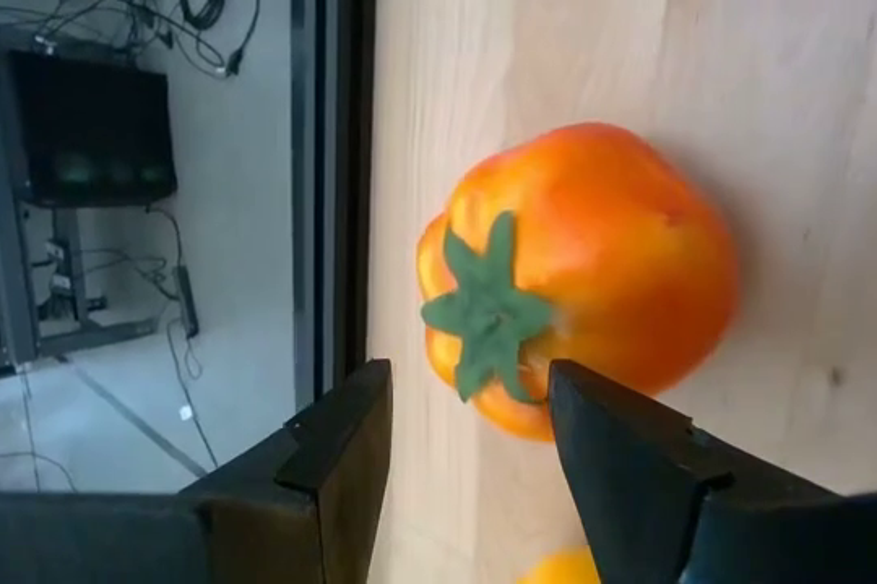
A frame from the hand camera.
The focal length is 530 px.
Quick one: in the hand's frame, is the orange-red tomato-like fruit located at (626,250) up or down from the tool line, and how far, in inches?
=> up: 1.0 inches
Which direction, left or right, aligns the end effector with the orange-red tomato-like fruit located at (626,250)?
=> right
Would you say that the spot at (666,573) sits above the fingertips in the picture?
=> no
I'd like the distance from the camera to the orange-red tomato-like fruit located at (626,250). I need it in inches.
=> 4.4 inches
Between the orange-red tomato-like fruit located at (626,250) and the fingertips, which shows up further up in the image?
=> the orange-red tomato-like fruit located at (626,250)
